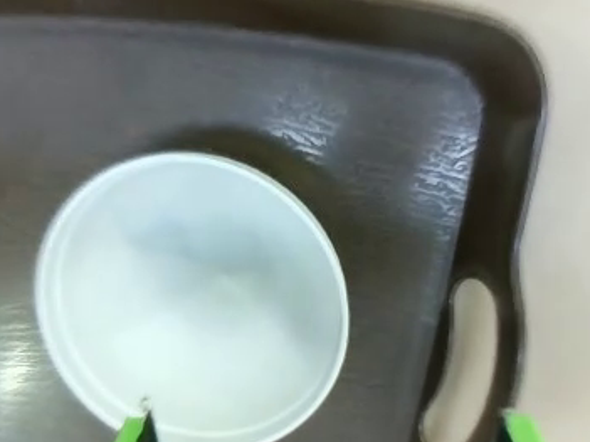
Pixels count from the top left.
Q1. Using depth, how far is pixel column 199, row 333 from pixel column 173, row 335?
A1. 11 mm.

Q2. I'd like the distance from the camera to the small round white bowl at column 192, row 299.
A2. 258 mm.

